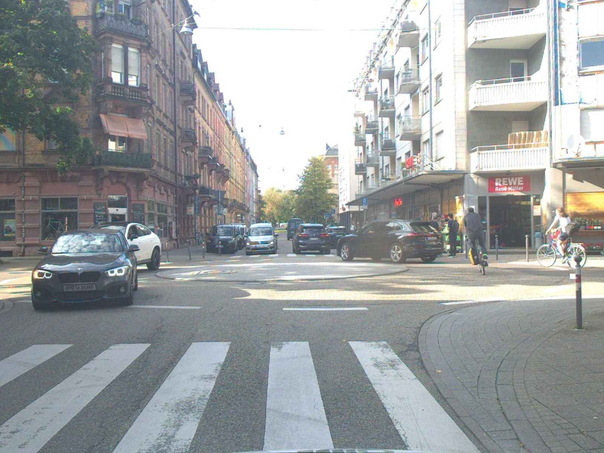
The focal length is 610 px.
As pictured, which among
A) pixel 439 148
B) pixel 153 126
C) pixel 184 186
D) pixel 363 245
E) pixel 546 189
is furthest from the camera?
pixel 184 186

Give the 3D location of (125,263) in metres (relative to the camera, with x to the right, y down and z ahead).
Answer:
(-3.29, 0.66, 11.44)

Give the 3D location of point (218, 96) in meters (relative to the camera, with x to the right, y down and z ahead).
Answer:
(-10.41, -15.43, 75.88)

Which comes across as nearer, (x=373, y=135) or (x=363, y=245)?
(x=363, y=245)

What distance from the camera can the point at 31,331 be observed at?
8814mm

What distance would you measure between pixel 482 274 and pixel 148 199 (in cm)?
2324

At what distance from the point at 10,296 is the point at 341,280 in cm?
780

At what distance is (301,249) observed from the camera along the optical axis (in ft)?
111

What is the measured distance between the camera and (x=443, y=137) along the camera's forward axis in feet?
100

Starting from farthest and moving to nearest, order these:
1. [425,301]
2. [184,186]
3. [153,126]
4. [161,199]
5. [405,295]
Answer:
[184,186] > [161,199] > [153,126] > [405,295] > [425,301]

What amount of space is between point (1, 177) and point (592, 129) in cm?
2903

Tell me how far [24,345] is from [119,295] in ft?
11.3

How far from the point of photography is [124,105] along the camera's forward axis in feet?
110

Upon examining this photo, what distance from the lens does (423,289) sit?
44.1 ft

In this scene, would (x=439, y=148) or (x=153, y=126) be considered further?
(x=153, y=126)

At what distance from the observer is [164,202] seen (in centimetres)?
4078

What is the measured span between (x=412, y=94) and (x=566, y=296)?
2646 cm

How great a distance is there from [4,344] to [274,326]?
11.7 feet

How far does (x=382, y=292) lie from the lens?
12877mm

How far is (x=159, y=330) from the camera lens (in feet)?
28.9

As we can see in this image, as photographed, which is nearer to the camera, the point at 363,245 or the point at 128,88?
the point at 363,245

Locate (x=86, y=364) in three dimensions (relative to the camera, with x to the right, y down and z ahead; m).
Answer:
(-2.36, 1.43, 6.71)

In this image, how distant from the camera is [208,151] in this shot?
58.9 meters
